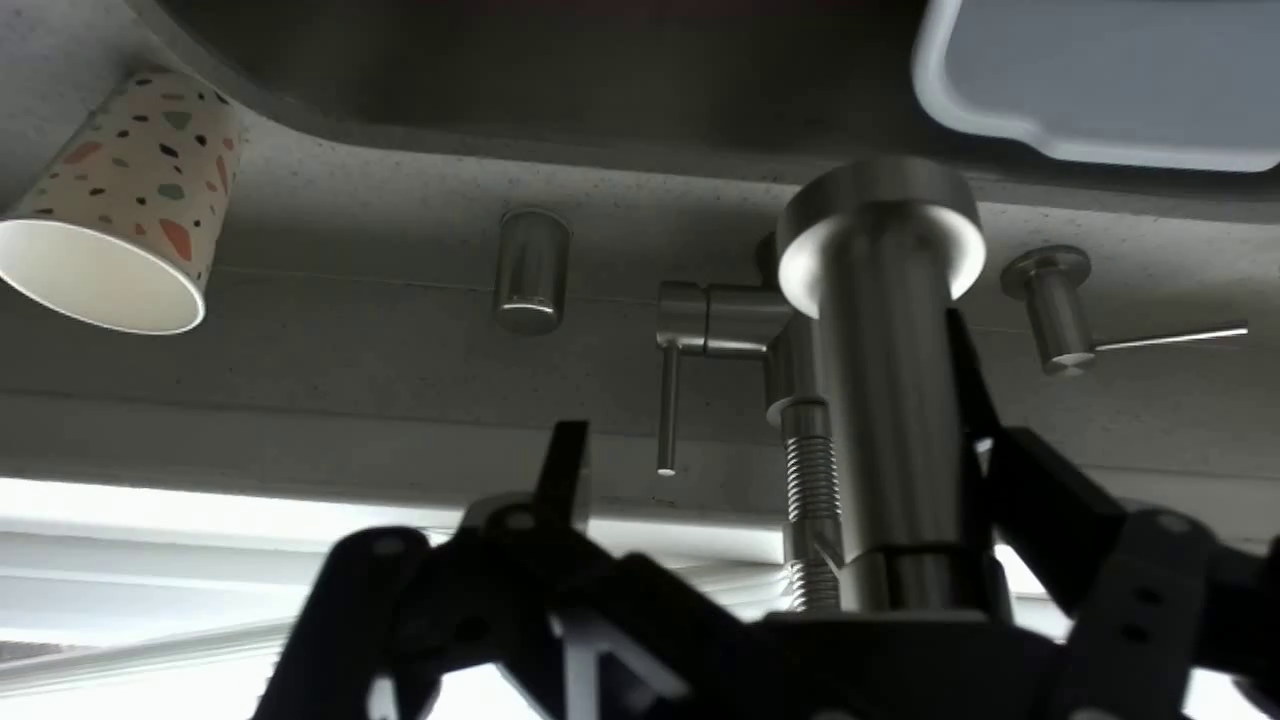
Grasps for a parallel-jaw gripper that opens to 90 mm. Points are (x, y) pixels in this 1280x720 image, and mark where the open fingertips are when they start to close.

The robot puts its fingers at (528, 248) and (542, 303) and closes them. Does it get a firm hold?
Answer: No

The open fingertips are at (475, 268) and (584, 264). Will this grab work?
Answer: Yes

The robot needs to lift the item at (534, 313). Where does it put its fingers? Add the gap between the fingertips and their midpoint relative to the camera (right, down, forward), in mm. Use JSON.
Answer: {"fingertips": [[480, 266], [584, 284]], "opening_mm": 63, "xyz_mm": [-68, -53, 443]}

